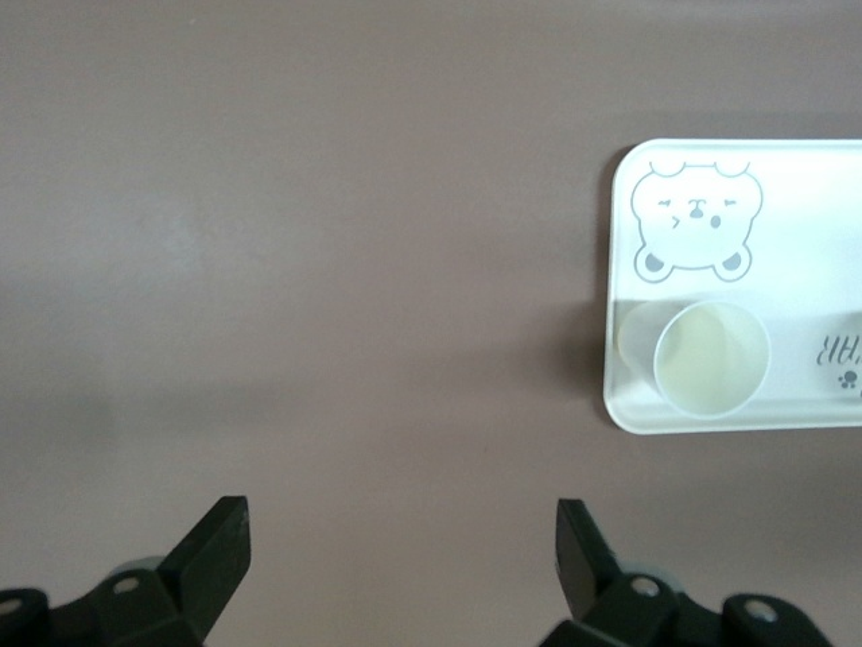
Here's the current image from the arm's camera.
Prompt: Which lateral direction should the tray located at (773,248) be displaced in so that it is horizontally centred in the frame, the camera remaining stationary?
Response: Left

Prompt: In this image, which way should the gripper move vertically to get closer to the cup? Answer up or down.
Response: Up

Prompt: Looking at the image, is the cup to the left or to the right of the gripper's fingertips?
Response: Right

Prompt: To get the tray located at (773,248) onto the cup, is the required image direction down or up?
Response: Down

